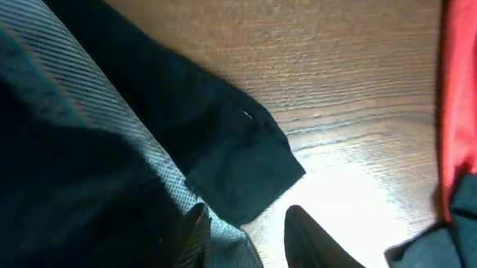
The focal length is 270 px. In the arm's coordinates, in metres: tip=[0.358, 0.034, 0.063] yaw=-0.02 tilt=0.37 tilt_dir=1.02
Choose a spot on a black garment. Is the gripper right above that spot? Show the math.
Black garment: pixel (218, 134)
Going straight down, the gripper lands at: (223, 161)
Gap right in the image ≈ -0.002 m
Gap up in the image ≈ 0.017 m
Image right, in the arm's axes = (cos(yaw), sin(yaw)) = (cos(-0.02), sin(-0.02)) = (1.000, -0.020)
Image up, in the arm's axes = (-sin(yaw), cos(yaw)) = (0.020, 1.000)
Move = gap right · image right + gap up · image up = -0.002 · (1.000, -0.020) + 0.017 · (0.020, 1.000) = (-0.002, 0.017) m
Goal = tip + move = (0.358, 0.034) + (-0.002, 0.017) = (0.356, 0.051) m
Length of the move = √((-0.002)² + 0.017²) = 0.017 m
Lined up (within 0.02 m)? 0.017 < 0.02, so yes
